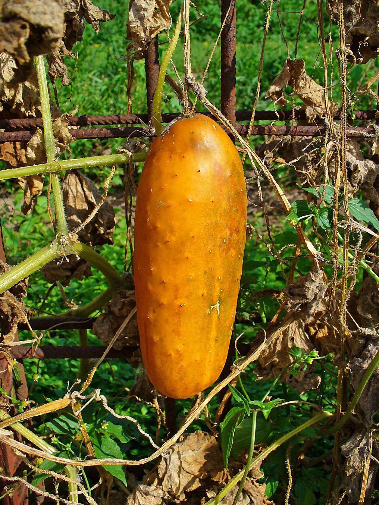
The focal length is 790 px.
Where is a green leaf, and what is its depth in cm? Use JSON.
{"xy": [230, 430], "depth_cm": 57.9}
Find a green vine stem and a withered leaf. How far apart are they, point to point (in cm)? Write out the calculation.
Green vine stem: pixel (49, 145), depth ≈ 56.8 cm
Withered leaf: pixel (83, 207), depth ≈ 63.9 cm
Offset in the image plane ≈ 4.4 cm
Depth offset = 63.9 − 56.8 = 7.1 cm
Total distance = √(offset in the image plane² + depth offset²) = √(4.4² + 7.1²) = 8.4 cm
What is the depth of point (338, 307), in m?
0.589
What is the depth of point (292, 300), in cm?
57.5
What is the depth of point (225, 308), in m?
0.559
